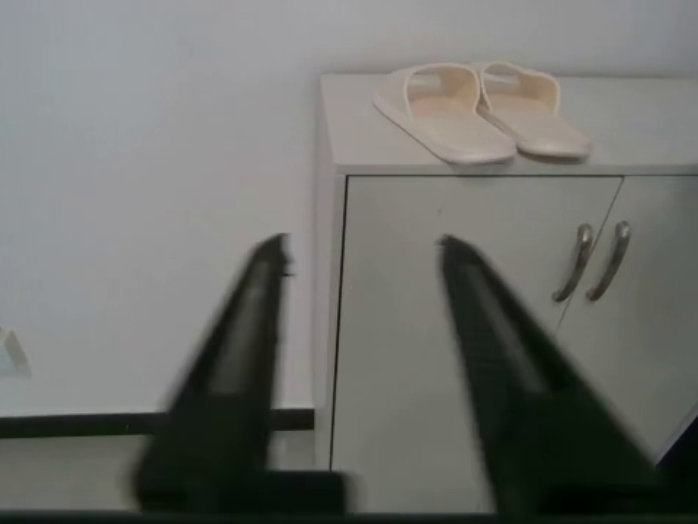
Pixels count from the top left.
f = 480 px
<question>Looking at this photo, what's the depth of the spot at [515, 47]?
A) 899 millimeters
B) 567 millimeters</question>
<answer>B)</answer>
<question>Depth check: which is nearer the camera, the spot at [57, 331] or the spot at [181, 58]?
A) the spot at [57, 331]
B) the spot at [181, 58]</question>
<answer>B)</answer>
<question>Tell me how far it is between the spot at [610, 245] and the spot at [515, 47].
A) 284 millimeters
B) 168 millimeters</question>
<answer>A)</answer>
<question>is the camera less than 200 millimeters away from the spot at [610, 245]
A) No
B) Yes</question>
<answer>A)</answer>
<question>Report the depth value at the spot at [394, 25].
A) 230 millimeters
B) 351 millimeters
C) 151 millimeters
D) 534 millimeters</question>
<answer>D)</answer>
